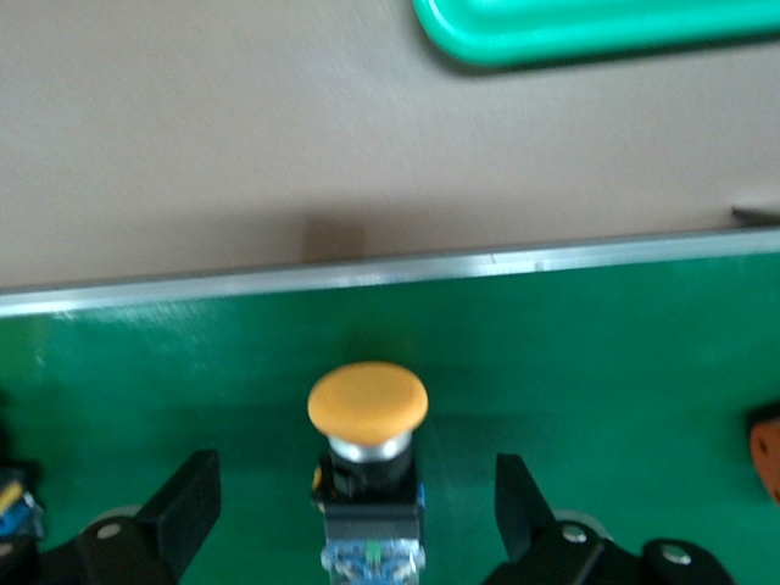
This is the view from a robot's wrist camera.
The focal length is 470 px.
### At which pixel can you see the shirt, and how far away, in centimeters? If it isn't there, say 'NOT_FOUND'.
NOT_FOUND

### Find the yellow-orange round-capped push-button switch. Give the pixel, then the depth in centimeters. If it isn't there, say 'NOT_FOUND'.
(366, 458), 17.5 centimeters

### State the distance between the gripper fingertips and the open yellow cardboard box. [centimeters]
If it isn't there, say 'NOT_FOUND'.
NOT_FOUND

